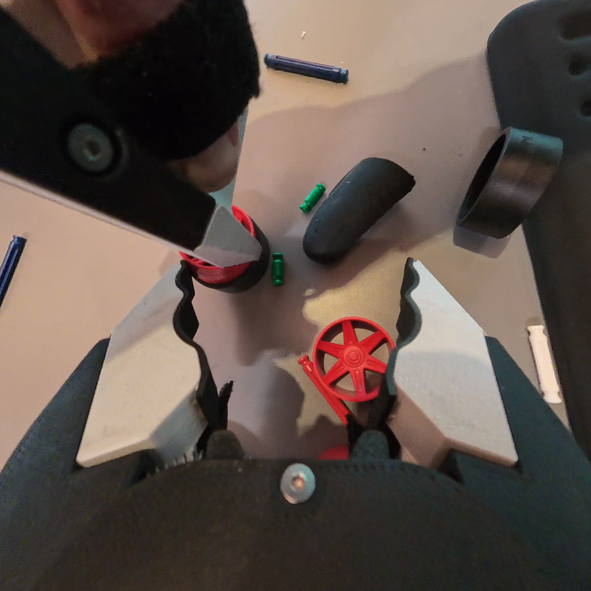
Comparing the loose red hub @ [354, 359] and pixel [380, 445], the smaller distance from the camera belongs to pixel [380, 445].
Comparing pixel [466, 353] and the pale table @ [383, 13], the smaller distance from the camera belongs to pixel [466, 353].
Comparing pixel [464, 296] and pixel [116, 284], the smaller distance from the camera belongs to pixel [464, 296].
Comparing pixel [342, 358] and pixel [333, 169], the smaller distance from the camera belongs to pixel [342, 358].
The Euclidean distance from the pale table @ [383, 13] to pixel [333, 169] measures 106 mm.
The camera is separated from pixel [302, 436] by 146 mm.
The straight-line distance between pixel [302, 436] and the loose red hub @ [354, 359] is 48 mm.
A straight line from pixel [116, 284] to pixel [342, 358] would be 145 mm long.
